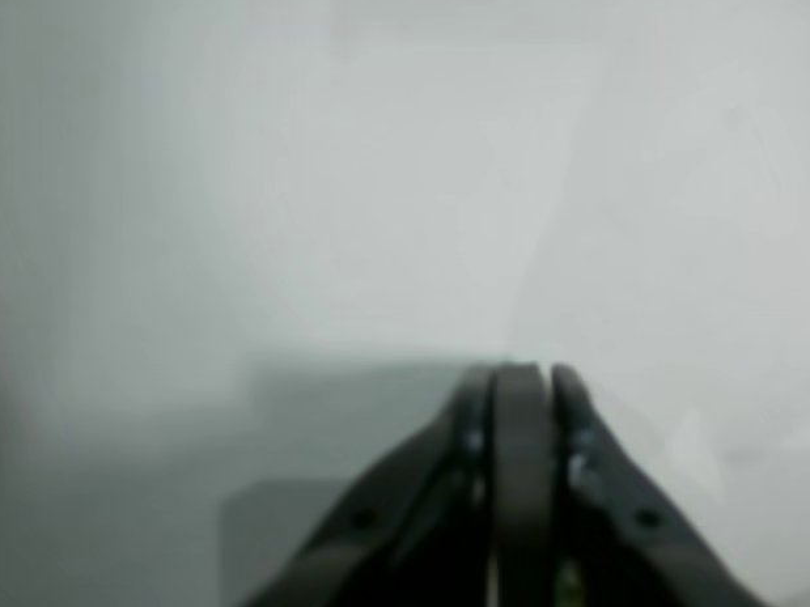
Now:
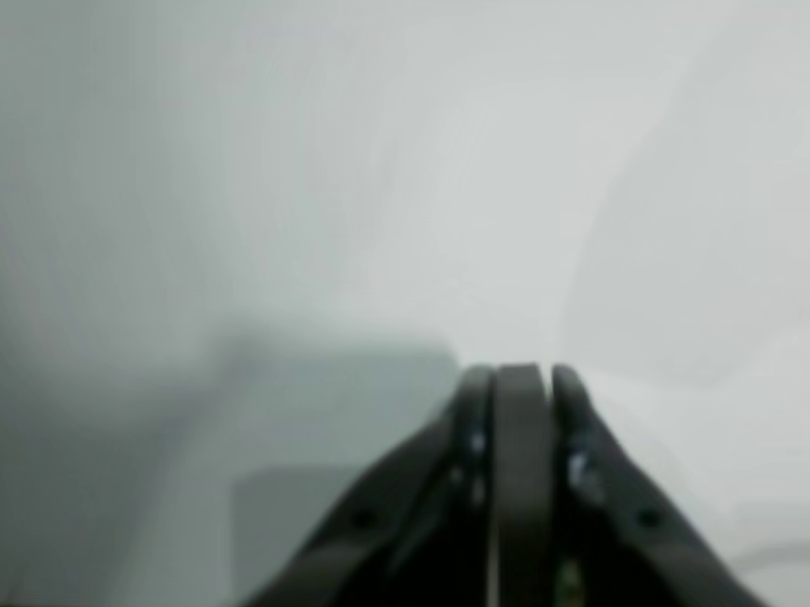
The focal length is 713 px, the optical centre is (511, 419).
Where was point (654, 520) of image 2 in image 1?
on the gripper
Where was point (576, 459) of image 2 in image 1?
on the gripper
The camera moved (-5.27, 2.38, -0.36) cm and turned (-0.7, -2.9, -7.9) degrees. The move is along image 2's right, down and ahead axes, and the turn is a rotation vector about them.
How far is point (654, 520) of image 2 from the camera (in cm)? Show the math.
Same point in image 1: it moves with the camera, so can't triangulate
Depth ≈ 8.6 cm
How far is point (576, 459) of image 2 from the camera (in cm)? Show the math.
Same point in image 1: it moves with the camera, so can't triangulate
Depth ≈ 9.6 cm
